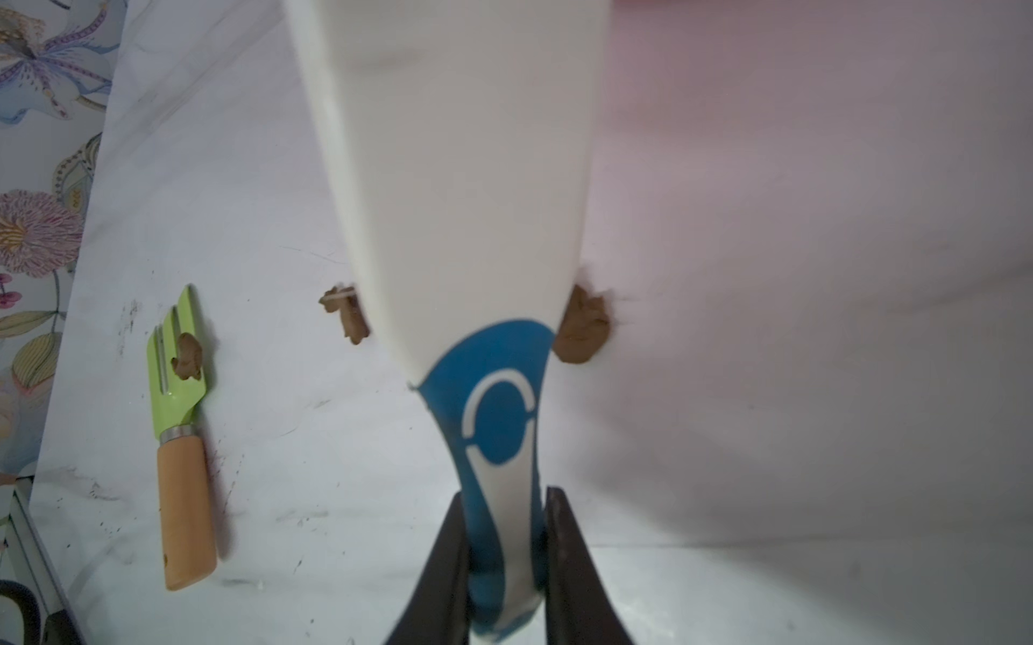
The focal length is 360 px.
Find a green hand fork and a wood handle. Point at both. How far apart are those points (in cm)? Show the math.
Green hand fork: pixel (184, 502), depth ≈ 21.4 cm
Wood handle: pixel (188, 534), depth ≈ 20.8 cm
Gap across the image ≈ 1.6 cm
Depth gap = 21.4 - 20.8 = 0.6 cm
Total distance = sqrt(gap across the image^2 + depth gap^2) = sqrt(1.6^2 + 0.6^2) = 1.7 cm
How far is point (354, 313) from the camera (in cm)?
17.6
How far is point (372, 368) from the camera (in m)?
0.177
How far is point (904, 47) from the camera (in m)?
0.096
